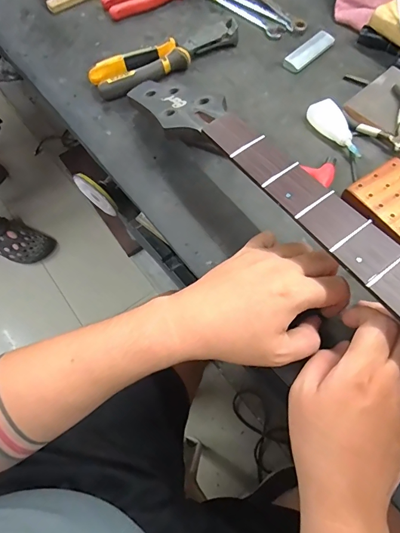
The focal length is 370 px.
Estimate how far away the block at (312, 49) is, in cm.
50.8
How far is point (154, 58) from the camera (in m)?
0.490
